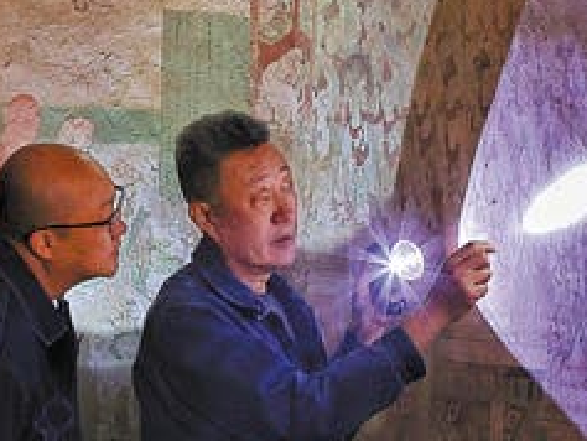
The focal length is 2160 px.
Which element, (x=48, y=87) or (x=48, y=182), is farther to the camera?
(x=48, y=87)

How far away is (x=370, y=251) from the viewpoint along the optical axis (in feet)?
19.4

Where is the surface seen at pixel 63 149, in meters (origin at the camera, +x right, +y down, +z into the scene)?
(-0.52, -0.16, 4.86)

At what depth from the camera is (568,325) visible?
5.16 m

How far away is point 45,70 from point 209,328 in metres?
1.28

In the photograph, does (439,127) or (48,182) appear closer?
(48,182)

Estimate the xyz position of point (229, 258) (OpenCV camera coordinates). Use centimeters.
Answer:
(-15, 9, 509)

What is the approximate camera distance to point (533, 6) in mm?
5286

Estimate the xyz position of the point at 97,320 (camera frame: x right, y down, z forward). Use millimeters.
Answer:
(-542, 277, 6003)

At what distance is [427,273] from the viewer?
18.6 ft

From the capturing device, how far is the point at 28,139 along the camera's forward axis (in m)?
5.90

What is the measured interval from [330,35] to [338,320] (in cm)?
81

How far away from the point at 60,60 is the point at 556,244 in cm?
156

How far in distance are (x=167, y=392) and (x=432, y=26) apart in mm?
1305

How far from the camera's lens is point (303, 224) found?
621 cm

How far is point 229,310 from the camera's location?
197 inches

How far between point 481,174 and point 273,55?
97 cm

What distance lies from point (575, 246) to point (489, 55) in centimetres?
60

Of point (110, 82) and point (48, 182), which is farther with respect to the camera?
point (110, 82)

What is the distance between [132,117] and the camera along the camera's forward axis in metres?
6.05

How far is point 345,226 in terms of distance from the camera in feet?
19.8
